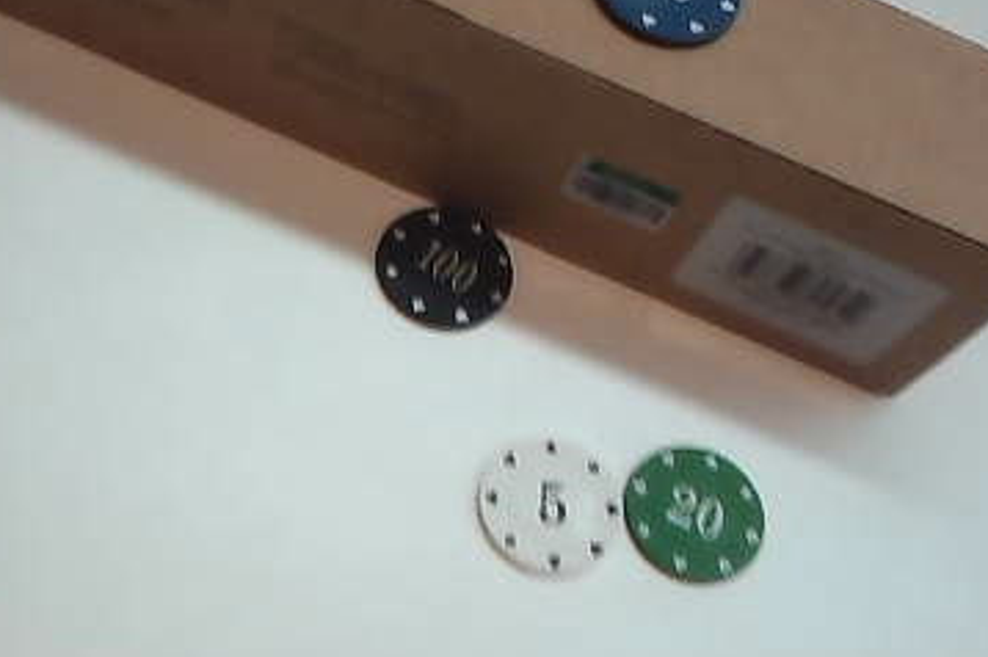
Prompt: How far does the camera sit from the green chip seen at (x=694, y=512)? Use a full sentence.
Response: The depth of the green chip seen at (x=694, y=512) is 33.1 cm.

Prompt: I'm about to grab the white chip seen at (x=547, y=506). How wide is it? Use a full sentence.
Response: Edge to edge, the white chip seen at (x=547, y=506) spans 3.8 cm.

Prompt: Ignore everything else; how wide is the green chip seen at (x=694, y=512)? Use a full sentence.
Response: The real-world width of the green chip seen at (x=694, y=512) is close to 3.9 cm.

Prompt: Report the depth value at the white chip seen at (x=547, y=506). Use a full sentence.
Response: The estimated depth of the white chip seen at (x=547, y=506) from the camera is 32.4 cm.

